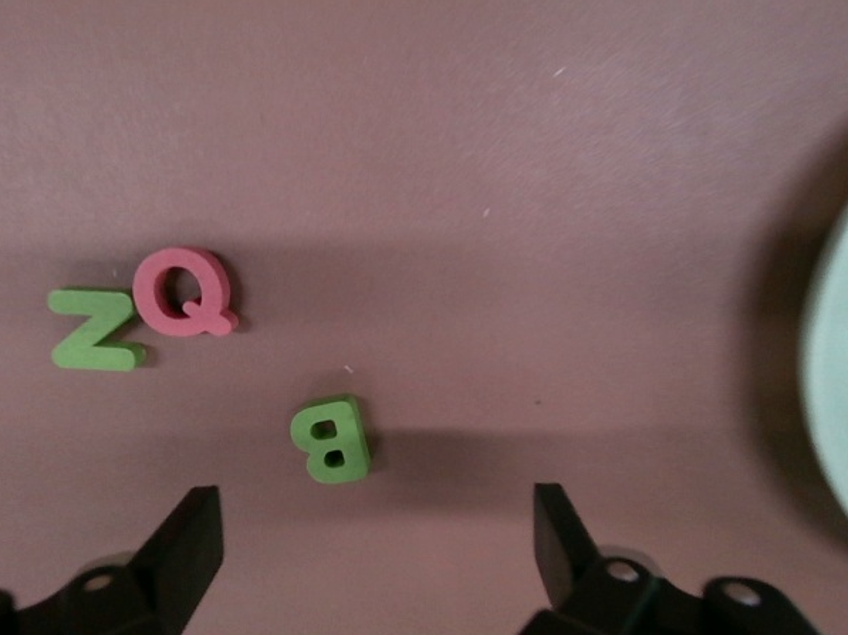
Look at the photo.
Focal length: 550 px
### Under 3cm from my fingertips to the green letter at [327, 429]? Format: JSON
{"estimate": false}

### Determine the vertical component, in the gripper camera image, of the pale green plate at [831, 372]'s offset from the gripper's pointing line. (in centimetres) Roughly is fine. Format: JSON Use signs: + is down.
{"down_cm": -3}

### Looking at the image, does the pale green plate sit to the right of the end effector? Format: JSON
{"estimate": true}

